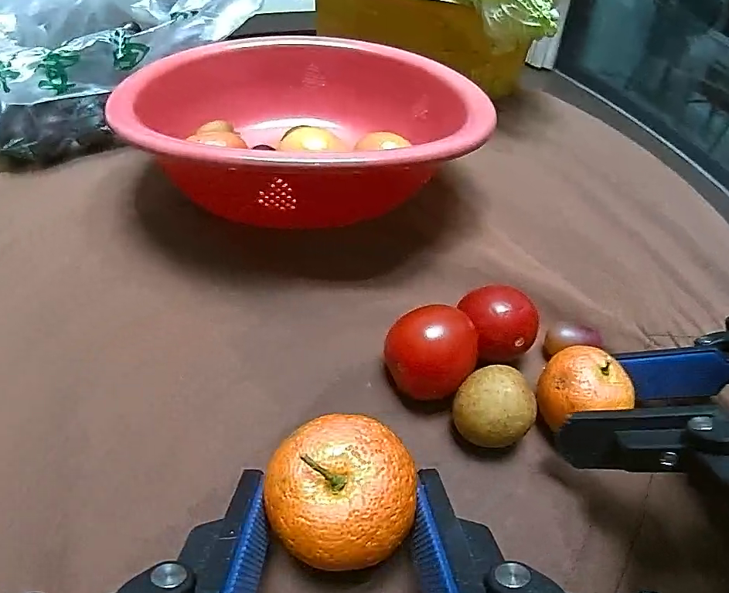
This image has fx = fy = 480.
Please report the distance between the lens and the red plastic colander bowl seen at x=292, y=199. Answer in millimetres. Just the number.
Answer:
193
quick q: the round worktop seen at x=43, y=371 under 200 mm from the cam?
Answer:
yes
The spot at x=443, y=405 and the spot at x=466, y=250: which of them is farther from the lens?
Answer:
spot at x=466, y=250
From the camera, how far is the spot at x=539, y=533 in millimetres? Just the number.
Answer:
131
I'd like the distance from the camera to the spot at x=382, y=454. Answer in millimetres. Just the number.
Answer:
104
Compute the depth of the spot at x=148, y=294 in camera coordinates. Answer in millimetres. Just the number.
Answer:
185
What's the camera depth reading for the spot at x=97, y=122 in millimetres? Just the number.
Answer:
266
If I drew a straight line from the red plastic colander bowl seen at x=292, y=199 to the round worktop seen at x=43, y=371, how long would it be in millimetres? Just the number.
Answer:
121
